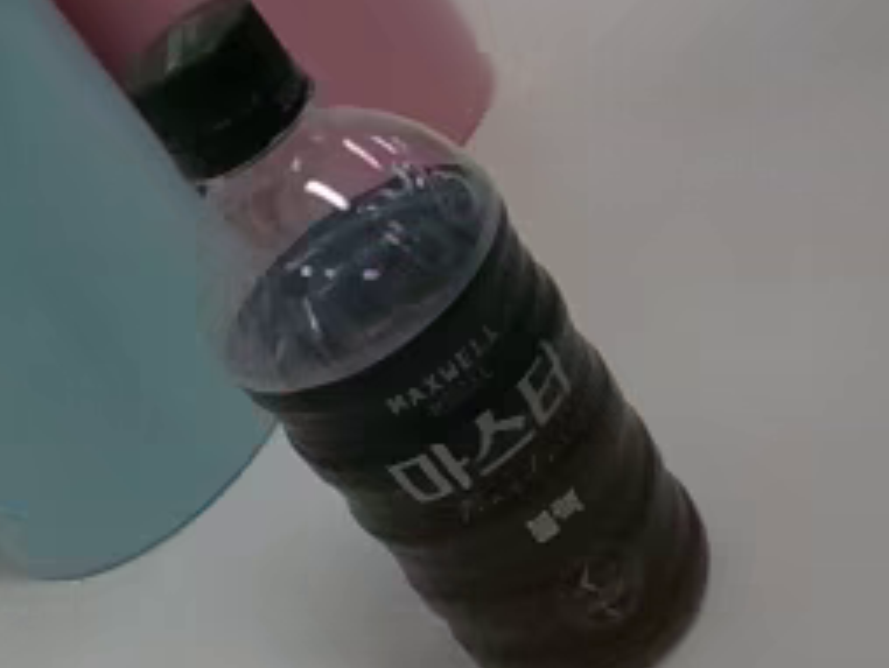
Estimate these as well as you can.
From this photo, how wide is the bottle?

Just about 6.5 cm.

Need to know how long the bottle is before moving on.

Around 18.1 cm, longest side.

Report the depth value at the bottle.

That's 28.0 cm.

